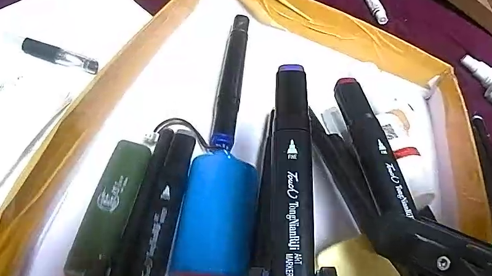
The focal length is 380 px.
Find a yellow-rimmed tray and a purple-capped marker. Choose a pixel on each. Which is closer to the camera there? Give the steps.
Yellow-rimmed tray: pixel (433, 67), depth ≈ 30.8 cm
Purple-capped marker: pixel (291, 220), depth ≈ 12.5 cm
Depths: 12.5 < 30.8
Closer: purple-capped marker
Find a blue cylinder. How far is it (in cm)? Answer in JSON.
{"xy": [214, 227], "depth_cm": 17.0}
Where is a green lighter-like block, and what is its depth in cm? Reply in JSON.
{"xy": [106, 208], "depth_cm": 16.1}
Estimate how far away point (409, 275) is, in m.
0.179
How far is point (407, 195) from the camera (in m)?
0.157
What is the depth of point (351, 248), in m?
0.181
